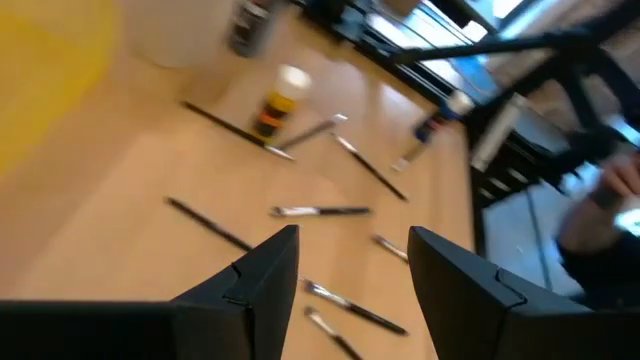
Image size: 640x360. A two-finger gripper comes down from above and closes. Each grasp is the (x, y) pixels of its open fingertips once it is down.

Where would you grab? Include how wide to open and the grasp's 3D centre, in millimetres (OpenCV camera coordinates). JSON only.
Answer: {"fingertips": [[262, 83], [304, 111]], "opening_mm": 51, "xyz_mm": [-42, -91, 344]}

